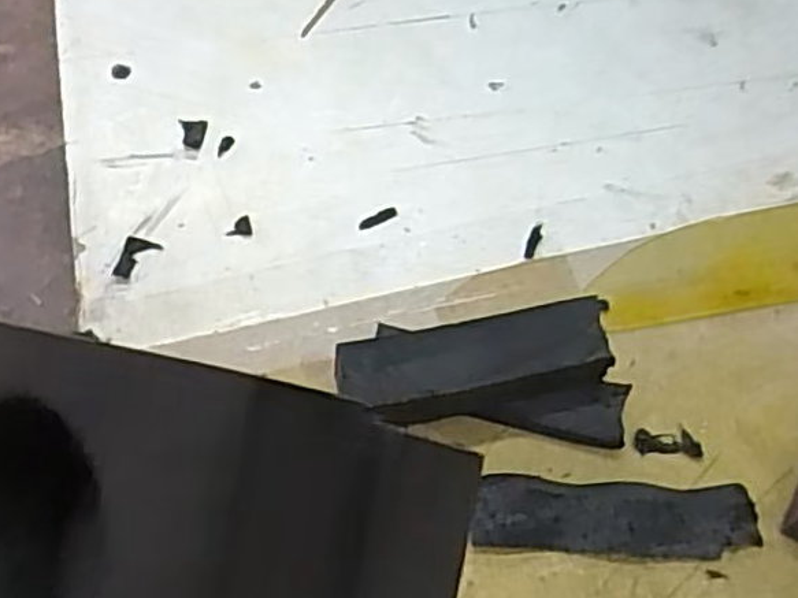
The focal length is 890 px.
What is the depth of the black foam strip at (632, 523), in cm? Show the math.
Endpoints: (474, 513), (759, 525)
Actual size ≈ 8.4 cm
Apparent size = √((759 − 474)² + (525 − 513)²) = 285 px
Distance from the camera = focal length × actual size / apparent size = 890 × 8.4 / 285 = 26.2 cm
